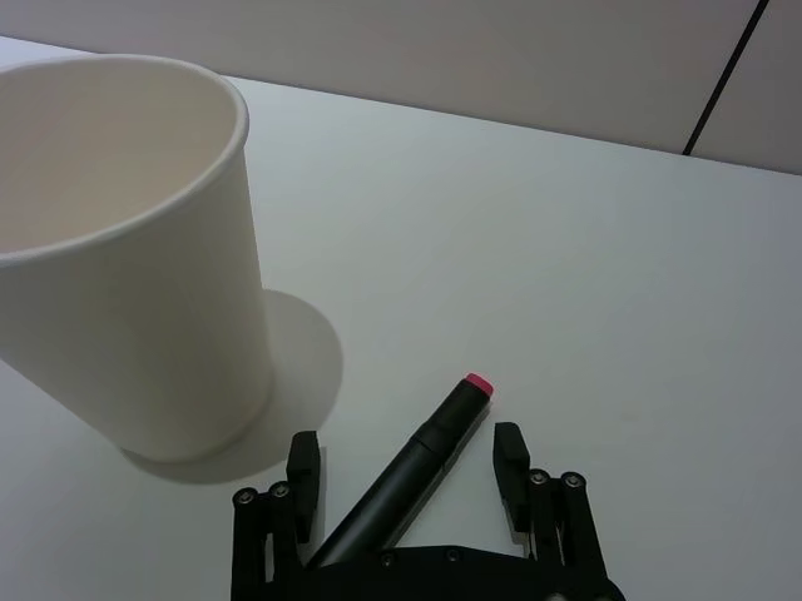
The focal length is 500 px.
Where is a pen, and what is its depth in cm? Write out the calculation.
Pixel: (382, 513)
Opposite edges: (387, 465), (426, 497)
Size in pixels = sqrt((426 - 387)^2 + (497 - 465)^2) = 50 px
Actual size: about 2.0 cm
Distance from the camera = focal length * actual size / size in pixels = 500 * 2.0 / 50 = 20.0 cm
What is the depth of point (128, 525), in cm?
19.3
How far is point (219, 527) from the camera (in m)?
0.20
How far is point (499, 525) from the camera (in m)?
0.20
